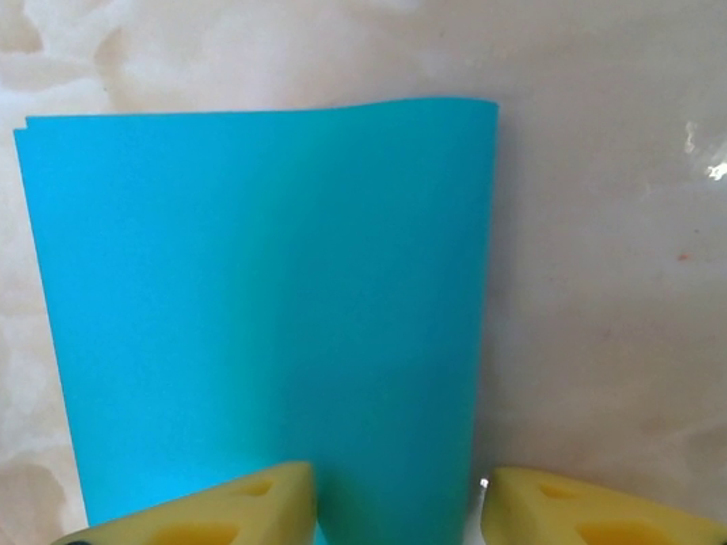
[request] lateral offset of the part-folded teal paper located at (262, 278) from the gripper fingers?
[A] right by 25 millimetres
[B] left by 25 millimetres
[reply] B
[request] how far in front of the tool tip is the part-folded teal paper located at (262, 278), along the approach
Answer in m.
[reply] 0.014 metres
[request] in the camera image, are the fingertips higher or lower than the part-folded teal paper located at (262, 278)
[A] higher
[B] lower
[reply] B
